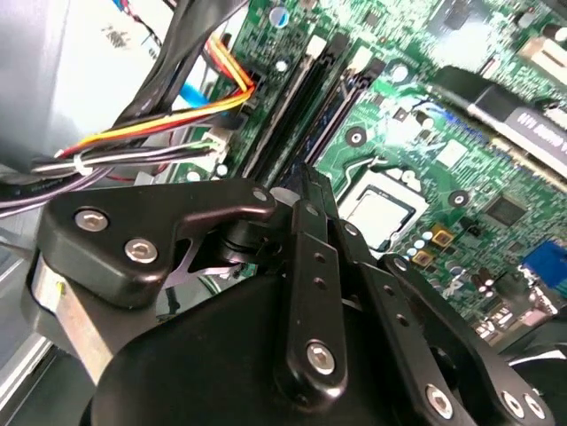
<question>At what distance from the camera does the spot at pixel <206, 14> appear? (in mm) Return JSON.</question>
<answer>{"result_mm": 109}</answer>
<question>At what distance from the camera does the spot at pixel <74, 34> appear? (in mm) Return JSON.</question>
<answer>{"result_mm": 193}</answer>
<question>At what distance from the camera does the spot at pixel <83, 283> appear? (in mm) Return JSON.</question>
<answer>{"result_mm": 71}</answer>
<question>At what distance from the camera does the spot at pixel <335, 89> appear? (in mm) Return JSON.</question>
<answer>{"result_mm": 176}</answer>
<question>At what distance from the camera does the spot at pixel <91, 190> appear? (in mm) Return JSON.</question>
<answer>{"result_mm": 83}</answer>
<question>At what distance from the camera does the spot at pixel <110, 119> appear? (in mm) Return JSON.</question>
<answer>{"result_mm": 214}</answer>
